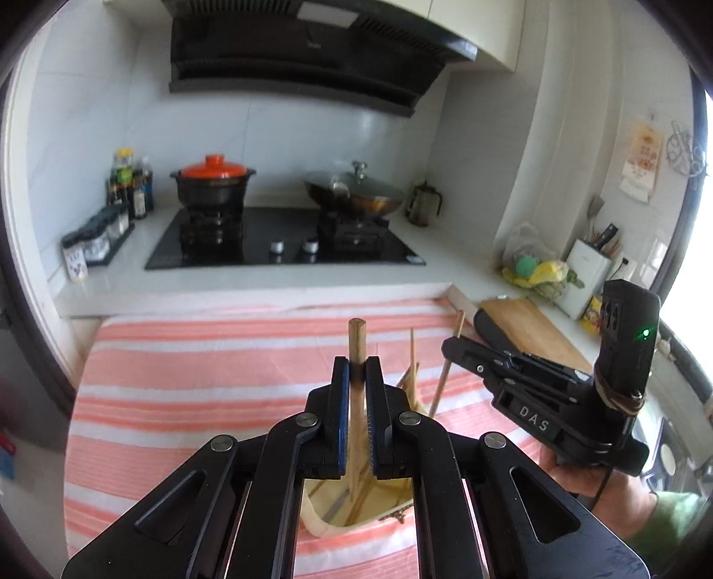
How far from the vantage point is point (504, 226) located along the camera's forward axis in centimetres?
81.2

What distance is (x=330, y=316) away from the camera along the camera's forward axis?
59.8 centimetres

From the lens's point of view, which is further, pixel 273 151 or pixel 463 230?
pixel 463 230

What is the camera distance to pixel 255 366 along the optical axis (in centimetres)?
44.1

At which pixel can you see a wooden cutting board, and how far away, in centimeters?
[530,325], 59.3 centimeters

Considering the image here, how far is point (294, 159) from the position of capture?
3.061ft

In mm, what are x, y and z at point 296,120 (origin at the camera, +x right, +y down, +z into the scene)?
(-211, -638, 845)

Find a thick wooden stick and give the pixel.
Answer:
[357, 352]

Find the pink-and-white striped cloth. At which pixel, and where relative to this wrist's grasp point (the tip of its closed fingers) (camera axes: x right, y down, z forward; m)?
(187, 379), offset (-0.273, 0.104, 0.248)

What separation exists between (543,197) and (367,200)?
664 millimetres

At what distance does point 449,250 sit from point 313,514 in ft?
3.004

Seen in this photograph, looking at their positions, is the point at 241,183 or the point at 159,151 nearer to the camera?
the point at 241,183

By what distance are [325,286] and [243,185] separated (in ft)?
1.236

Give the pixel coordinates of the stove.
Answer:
(285, 241)

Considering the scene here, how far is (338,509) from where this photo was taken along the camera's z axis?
10.22 inches

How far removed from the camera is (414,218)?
1134mm

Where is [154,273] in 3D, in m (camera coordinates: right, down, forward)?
(-0.446, -0.049, 0.497)

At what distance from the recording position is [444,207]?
1048mm

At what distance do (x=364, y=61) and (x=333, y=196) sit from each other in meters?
0.499

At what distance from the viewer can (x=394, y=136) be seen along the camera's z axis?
3.280 ft

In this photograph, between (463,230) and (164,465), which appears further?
(463,230)
